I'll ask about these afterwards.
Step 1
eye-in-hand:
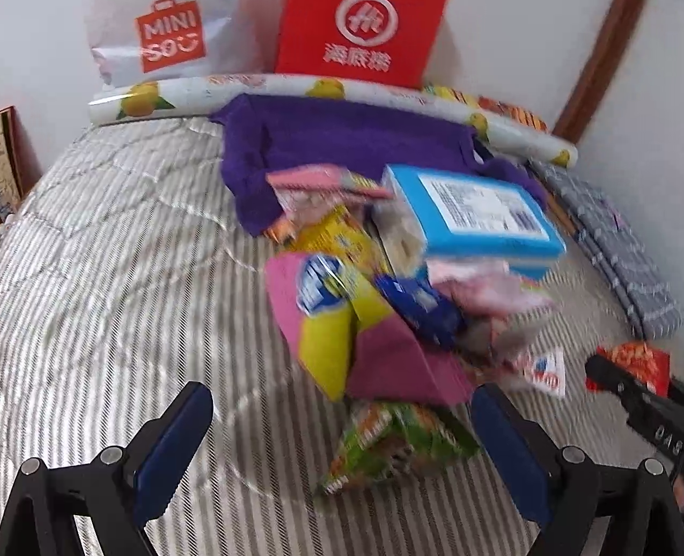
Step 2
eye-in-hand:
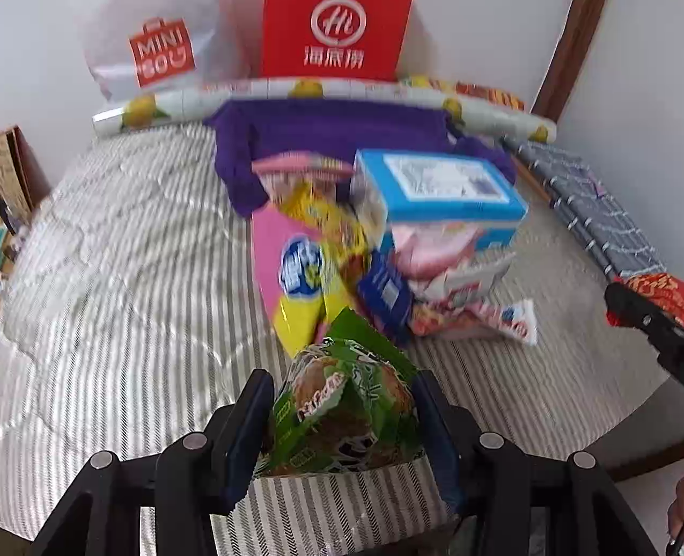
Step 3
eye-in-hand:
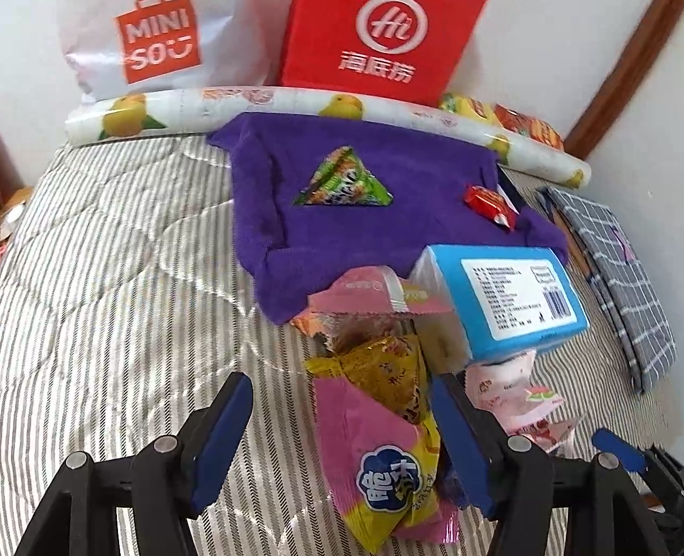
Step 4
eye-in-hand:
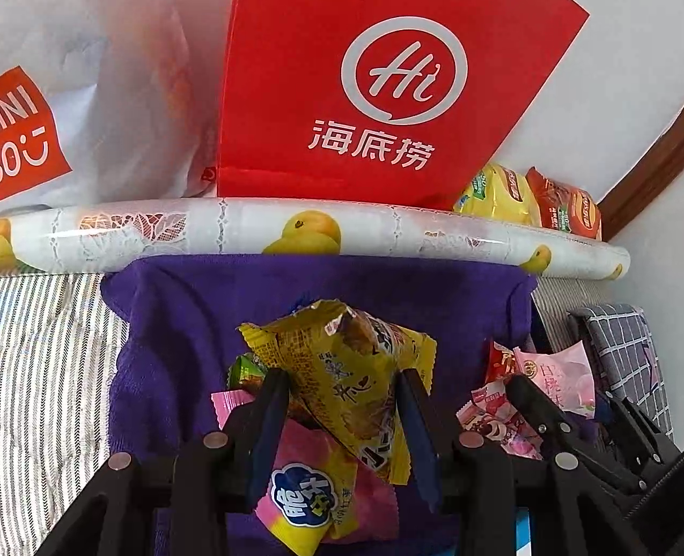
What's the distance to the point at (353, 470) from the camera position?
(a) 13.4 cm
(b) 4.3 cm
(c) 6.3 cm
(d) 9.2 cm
a
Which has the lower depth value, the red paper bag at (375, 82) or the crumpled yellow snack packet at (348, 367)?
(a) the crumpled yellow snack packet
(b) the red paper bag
a
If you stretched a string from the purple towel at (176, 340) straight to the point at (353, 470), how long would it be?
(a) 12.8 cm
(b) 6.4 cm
a
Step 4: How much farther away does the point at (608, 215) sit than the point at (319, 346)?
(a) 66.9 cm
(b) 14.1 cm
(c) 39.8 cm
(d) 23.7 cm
c
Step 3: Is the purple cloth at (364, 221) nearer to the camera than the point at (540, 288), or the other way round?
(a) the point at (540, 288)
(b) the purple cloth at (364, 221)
a
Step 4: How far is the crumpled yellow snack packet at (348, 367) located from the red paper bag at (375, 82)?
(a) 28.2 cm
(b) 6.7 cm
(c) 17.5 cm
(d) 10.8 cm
c
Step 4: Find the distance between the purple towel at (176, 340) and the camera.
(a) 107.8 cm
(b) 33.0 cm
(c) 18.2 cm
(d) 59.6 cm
c
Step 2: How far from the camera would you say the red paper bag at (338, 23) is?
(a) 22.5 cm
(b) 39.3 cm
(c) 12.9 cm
b
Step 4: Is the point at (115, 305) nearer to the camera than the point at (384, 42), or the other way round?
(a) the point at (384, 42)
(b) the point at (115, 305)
a
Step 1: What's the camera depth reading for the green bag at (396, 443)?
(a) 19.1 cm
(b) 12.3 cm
b
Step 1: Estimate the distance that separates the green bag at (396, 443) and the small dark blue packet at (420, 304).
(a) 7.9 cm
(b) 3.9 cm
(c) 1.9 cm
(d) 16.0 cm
a
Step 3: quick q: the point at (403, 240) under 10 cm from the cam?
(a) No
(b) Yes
a
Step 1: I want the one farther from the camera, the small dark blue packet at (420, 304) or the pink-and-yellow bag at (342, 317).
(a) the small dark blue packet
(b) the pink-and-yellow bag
a
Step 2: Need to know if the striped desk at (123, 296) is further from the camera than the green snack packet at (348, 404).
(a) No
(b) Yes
b
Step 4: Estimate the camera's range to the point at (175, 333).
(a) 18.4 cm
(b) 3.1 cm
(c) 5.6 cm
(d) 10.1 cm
a
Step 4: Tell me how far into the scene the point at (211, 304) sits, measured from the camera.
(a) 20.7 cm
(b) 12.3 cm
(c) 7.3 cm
a
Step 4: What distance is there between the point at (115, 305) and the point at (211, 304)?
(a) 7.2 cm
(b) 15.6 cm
a
